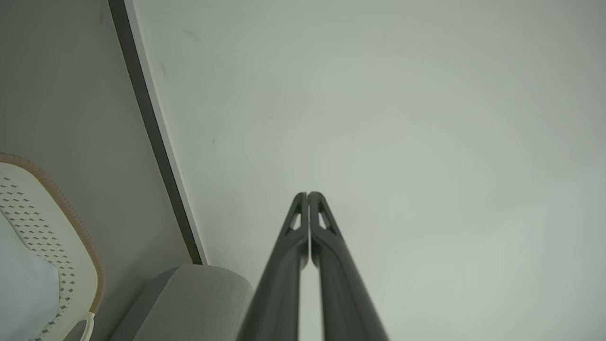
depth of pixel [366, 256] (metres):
0.910
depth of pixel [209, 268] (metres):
0.700
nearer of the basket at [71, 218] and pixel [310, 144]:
basket at [71, 218]
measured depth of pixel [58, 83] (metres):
0.430
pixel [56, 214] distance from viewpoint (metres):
0.323
